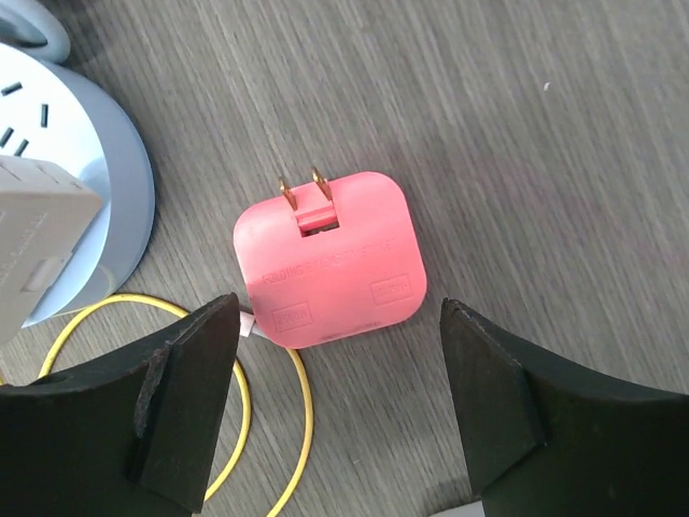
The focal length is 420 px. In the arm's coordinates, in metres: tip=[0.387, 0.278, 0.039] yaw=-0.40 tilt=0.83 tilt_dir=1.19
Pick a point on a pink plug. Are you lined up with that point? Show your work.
Pink plug: at (328, 259)
Spot straight below the gripper: (338, 308)
Error right in the image ≈ -0.004 m
Error up in the image ≈ 0.018 m
Image right, in the arm's axes = (cos(yaw), sin(yaw)) = (cos(-0.40), sin(-0.40)) = (0.921, -0.389)
Image up, in the arm's axes = (-sin(yaw), cos(yaw)) = (0.389, 0.921)
Move = error right * image right + error up * image up = -0.004 * (0.921, -0.389) + 0.018 * (0.389, 0.921) = (0.003, 0.018) m
New position = tip + move = (0.387, 0.278) + (0.003, 0.018) = (0.390, 0.296) m
Length of the move = sqrt(0.003^2 + 0.018^2) = 0.018 m
Lined up (within 0.02 m)? 0.018 < 0.02, so yes
